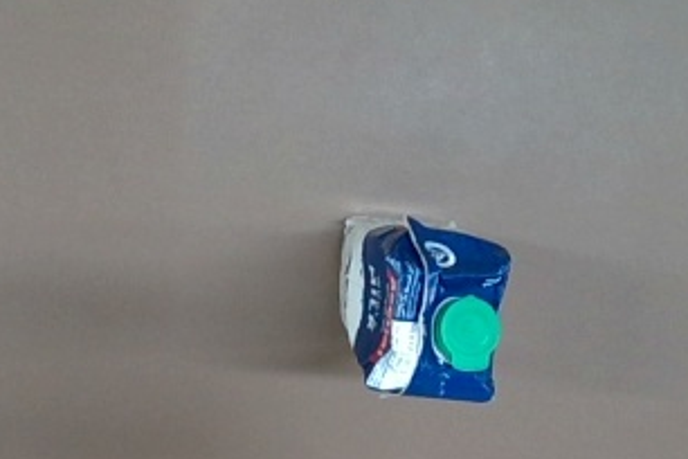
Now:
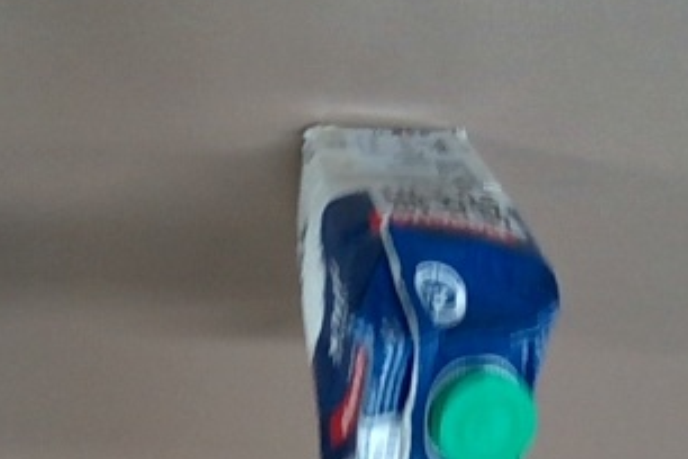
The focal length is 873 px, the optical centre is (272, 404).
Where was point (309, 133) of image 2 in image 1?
[348, 221]
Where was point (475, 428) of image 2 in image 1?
[462, 326]
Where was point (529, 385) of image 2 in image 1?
[495, 308]
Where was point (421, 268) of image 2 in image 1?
[428, 242]
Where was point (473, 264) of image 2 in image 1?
[459, 244]
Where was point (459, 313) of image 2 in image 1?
[451, 263]
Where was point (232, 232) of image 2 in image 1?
[292, 291]
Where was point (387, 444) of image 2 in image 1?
[409, 338]
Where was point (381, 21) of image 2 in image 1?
[397, 150]
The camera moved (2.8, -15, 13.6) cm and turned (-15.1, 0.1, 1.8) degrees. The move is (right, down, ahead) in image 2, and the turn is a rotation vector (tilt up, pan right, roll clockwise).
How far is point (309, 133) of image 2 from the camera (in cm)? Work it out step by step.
Match in image 1: (348, 221)
Lens distortion: small
Corrected for the turn = (348, 221) rotated by (15.1, -0.1, -1.8) degrees = (344, -42)
Shift in y = -42 - 133 = -175 px
Pixels from centre = -42 - 404 = -446 px
Depth = (focal length * move down - pixels from centre * move ahead) / shift = (873 * (-15) - (-446) * 13.6) / (-175) = (-13095 - (-6065.6)) / (-175) = -7029.4 / (-175) = 40.2 cm
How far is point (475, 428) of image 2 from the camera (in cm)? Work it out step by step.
Match in image 1: (462, 326)
Lens distortion: small
Corrected for the turn = (462, 326) rotated by (15.1, -0.1, -1.8) degrees = (466, 76)
Shift in y = 76 - 428 = -352 px
Pixels from centre = 76 - 404 = -328 px
Depth = (focal length * move down - pixels from centre * move ahead) / shift = (873 * (-15) - (-328) * 13.6) / (-352) = (-13095 - (-4460.8)) / (-352) = -8634.2 / (-352) = 24.5 cm
